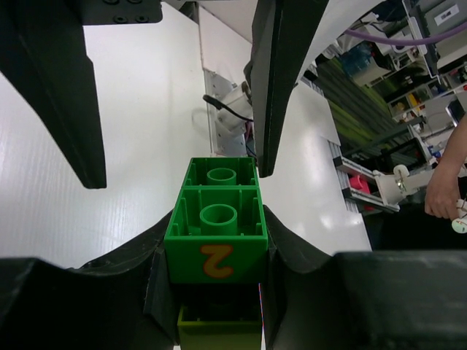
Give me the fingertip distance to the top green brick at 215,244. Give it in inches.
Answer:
2.3
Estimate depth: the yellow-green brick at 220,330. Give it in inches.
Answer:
4.2
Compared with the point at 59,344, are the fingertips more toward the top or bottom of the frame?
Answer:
top
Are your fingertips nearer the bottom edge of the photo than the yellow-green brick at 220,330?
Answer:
no
